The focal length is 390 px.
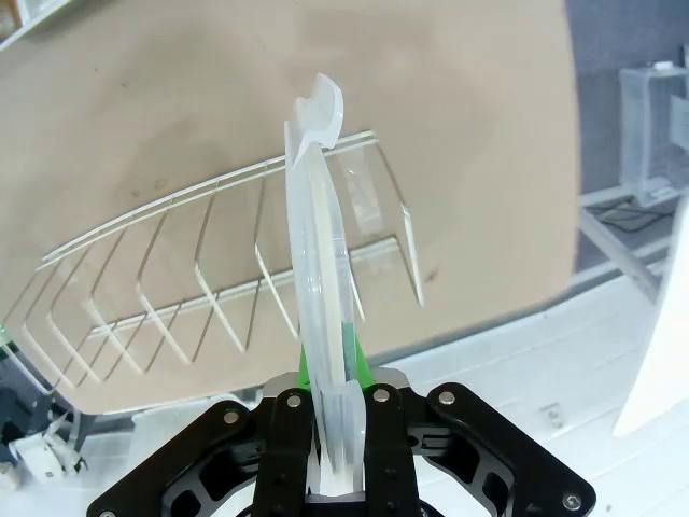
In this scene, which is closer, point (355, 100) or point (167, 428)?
point (355, 100)

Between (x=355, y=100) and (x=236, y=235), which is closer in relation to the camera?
(x=355, y=100)

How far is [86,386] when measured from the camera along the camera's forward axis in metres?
0.37

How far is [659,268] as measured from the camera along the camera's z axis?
1.49 m

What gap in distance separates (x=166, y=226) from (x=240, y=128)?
0.314 feet

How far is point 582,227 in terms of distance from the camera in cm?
75.9

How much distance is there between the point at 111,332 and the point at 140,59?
0.25m

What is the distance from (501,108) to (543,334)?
144.9 cm

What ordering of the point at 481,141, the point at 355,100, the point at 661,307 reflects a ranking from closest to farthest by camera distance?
the point at 355,100
the point at 481,141
the point at 661,307

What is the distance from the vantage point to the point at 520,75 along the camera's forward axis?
0.769ft

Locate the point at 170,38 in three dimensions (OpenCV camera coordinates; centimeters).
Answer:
(-11.0, -14.5, 20.1)

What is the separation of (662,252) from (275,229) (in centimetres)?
204.8

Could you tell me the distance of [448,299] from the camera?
34.3 cm

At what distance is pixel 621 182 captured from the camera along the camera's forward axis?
4.232 ft

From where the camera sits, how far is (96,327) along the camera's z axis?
32.4 cm

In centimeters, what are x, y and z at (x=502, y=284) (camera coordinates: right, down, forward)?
(14.4, 1.6, 34.1)

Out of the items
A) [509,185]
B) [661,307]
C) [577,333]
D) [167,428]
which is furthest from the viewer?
[167,428]

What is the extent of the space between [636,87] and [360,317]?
1379mm

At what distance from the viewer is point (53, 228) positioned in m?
0.26

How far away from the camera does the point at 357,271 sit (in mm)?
315

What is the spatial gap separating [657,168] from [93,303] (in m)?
1.86

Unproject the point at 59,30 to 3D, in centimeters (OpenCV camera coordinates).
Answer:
(-19.5, -16.2, 18.0)

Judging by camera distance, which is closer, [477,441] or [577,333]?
[477,441]
